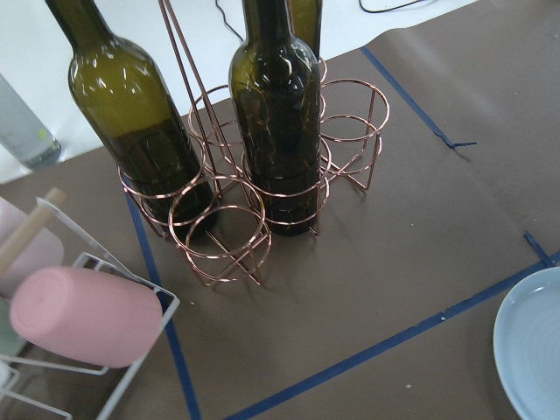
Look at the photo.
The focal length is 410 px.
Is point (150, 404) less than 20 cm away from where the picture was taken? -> no
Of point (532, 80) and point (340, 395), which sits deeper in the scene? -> point (532, 80)
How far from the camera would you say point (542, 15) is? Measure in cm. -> 64.2 cm
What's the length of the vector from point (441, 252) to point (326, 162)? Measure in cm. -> 17.7 cm
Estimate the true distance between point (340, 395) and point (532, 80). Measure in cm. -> 50.7 cm
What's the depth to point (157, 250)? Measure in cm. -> 48.1 cm
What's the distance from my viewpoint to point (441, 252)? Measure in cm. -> 45.8 cm
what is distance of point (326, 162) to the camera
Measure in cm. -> 52.6 cm
